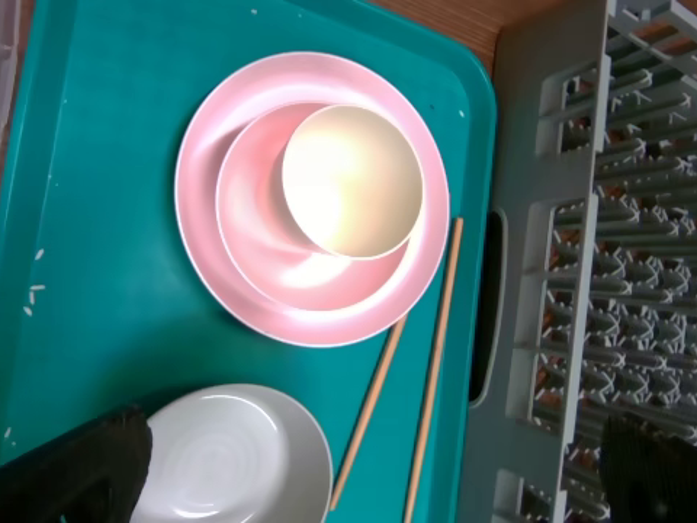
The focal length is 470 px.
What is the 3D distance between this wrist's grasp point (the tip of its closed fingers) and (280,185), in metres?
0.144

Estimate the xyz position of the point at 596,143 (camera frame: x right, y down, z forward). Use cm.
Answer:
(16.2, -7.7, 29.8)

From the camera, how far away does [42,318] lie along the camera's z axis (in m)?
0.255

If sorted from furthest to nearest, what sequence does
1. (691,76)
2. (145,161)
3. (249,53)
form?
1. (691,76)
2. (249,53)
3. (145,161)

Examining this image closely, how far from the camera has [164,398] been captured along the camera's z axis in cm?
27.9

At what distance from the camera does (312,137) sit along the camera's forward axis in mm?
227

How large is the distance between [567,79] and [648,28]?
0.120 meters

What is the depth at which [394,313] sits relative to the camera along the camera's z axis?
1.055 feet

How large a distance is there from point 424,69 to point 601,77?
0.413ft

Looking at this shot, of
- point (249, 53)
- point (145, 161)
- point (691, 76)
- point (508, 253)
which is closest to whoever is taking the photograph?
point (145, 161)

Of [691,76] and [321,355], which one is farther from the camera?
[691,76]

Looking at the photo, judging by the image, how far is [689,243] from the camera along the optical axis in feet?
1.298

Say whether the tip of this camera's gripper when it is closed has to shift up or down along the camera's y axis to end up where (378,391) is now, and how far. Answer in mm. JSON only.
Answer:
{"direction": "down", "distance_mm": 58}

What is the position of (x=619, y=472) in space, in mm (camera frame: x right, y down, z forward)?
(52, 40, 86)

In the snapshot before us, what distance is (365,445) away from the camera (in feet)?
1.095

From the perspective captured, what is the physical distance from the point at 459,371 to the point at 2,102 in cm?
32.4

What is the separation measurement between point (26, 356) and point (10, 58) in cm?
15.0

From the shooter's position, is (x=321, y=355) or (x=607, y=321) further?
(x=607, y=321)

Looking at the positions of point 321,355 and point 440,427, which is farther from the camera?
point 440,427

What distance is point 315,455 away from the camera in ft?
0.948

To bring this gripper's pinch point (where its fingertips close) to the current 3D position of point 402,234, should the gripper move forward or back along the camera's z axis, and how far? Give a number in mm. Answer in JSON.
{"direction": "forward", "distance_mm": 146}

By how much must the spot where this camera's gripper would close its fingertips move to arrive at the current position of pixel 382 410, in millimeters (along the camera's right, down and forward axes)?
(20, 74, 245)

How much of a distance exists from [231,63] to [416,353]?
23.5cm

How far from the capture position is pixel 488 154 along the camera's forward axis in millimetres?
368

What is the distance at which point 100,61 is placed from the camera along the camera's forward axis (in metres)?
0.267

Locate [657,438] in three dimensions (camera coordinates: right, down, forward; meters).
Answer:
(0.052, 0.030, 0.076)
